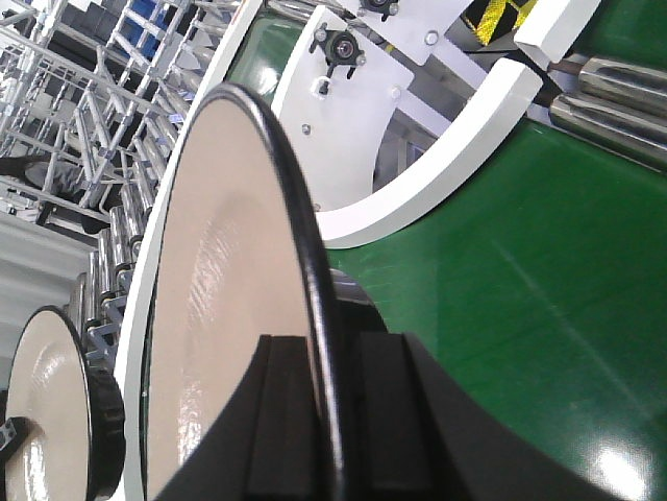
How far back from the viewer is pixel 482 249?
1.536 ft

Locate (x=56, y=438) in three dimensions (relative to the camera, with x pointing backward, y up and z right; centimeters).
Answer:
(-44.7, -17.8, -23.9)

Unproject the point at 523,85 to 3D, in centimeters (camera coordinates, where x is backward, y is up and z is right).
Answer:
(-46.2, 13.3, 17.0)

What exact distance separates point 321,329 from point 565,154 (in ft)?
1.334

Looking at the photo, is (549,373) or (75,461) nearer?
(549,373)

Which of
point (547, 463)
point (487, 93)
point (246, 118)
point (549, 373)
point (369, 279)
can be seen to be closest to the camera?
point (547, 463)

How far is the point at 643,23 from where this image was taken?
42.7 centimetres

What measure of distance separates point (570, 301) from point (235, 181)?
0.999ft

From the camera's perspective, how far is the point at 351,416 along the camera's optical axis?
0.085 metres

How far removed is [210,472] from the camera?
7.3cm

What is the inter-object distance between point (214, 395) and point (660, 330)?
285mm

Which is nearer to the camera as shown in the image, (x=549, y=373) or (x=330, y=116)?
(x=549, y=373)

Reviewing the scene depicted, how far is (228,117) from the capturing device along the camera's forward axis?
0.154 meters

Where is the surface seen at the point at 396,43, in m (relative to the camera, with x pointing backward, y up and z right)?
(-0.950, 0.350, 0.117)

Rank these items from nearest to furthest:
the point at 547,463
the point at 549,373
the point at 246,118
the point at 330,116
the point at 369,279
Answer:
the point at 547,463, the point at 246,118, the point at 549,373, the point at 369,279, the point at 330,116

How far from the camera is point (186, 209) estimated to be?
23.0 centimetres

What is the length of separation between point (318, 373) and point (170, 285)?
0.176m

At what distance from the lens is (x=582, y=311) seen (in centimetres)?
37.5

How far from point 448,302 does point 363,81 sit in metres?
0.590

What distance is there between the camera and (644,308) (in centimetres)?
34.3

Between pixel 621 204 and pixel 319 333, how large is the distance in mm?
363

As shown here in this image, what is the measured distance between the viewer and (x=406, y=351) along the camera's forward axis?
0.340ft

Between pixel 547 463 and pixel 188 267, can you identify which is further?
pixel 188 267
